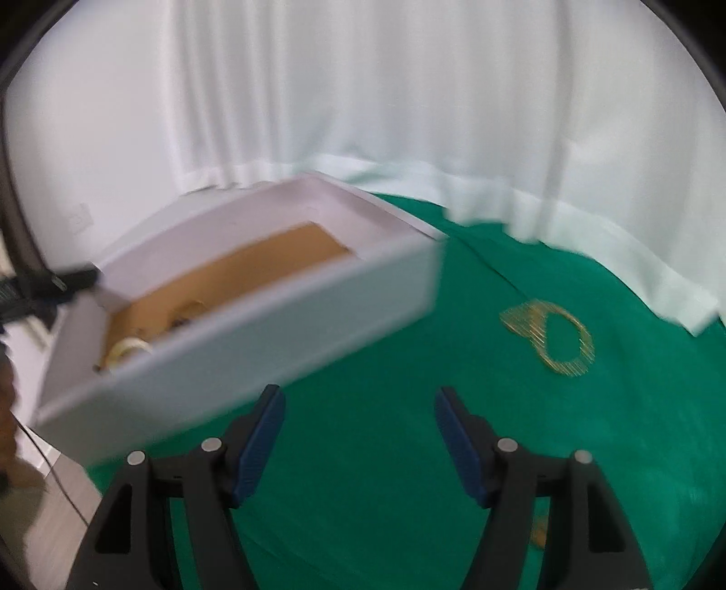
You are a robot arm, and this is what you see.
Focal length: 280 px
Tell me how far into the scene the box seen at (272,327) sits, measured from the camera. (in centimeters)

21.6

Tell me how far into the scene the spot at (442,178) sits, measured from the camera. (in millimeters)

468

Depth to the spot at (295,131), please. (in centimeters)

54.3

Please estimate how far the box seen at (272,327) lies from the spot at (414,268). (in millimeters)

142

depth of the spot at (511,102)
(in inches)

12.4

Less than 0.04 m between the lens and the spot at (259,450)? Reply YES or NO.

NO

